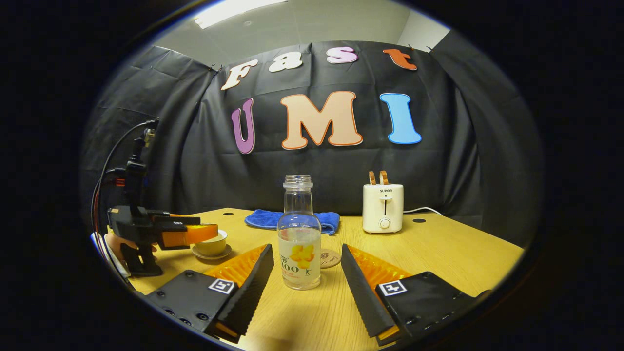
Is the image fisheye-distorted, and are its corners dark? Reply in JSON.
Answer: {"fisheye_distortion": true, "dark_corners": true}
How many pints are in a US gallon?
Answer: 8 pints
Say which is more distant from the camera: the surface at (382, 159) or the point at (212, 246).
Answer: the surface at (382, 159)
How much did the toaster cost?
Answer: Can't tell from the photo.
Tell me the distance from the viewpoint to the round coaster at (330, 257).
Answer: 11.2 in
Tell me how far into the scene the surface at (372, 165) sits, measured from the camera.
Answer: 24.5 in
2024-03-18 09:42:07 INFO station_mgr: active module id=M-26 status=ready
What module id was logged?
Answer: M-26
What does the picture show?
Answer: A fisheye view of a wooden table with a clear bottle between two gripper fingers, a white toaster, a blue cloth and a robotic device, in front of a black curtain with colorful letters.
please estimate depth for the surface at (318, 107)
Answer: 26.3 in
